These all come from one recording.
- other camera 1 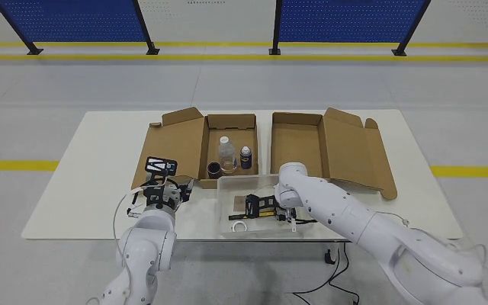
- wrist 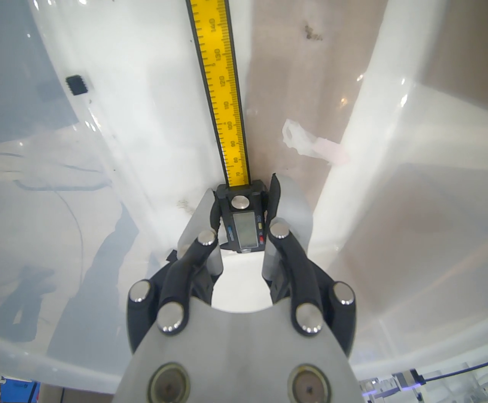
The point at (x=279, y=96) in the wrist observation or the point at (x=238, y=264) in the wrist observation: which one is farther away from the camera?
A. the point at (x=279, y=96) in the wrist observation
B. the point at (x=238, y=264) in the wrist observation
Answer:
B.
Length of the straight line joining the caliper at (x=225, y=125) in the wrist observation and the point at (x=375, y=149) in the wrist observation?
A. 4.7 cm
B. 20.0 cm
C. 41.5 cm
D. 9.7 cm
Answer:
D.
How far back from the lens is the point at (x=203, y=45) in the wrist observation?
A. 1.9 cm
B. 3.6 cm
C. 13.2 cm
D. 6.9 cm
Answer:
D.
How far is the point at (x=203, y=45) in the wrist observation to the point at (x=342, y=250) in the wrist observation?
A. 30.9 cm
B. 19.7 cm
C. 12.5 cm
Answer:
B.
